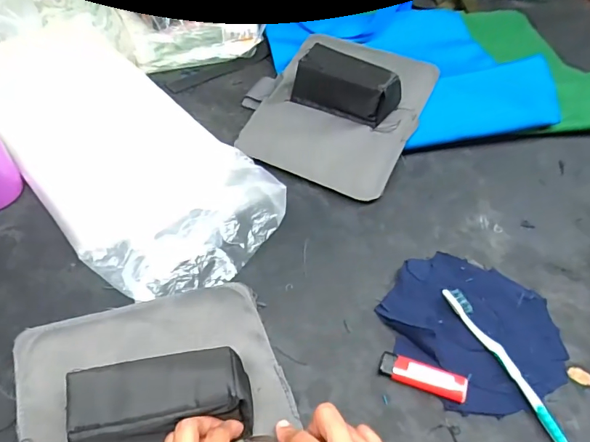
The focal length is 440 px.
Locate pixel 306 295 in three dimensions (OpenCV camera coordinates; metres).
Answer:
(0.012, 0.082, 0.481)

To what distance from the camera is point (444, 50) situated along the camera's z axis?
2.527ft

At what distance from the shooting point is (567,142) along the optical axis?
67.6 centimetres

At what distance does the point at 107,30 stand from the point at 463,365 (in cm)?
74.3

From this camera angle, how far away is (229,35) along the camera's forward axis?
2.411ft

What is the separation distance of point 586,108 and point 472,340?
45.8 cm

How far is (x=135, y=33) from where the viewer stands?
27.16 inches

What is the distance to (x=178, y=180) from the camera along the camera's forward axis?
553 mm

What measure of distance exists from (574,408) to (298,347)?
0.875 feet

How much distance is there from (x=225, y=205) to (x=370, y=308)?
0.203 metres

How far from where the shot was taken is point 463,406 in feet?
1.341

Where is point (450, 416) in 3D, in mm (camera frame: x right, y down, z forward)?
(143, 181, 406)

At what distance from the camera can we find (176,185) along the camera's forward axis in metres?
0.548

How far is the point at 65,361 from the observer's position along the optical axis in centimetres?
38.7

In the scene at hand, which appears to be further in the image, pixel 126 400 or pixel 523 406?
pixel 523 406

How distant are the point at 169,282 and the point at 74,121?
11.85 inches

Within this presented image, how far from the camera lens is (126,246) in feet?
1.607

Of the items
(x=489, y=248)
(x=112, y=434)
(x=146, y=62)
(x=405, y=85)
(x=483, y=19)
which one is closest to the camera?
(x=112, y=434)

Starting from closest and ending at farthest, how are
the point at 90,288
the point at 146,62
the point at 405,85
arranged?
1. the point at 90,288
2. the point at 405,85
3. the point at 146,62

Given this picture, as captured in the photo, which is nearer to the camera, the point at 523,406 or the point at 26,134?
the point at 523,406

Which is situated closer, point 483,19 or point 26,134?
point 26,134

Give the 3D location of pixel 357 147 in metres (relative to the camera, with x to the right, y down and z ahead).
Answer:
(0.084, -0.100, 0.593)

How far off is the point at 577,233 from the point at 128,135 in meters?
0.604
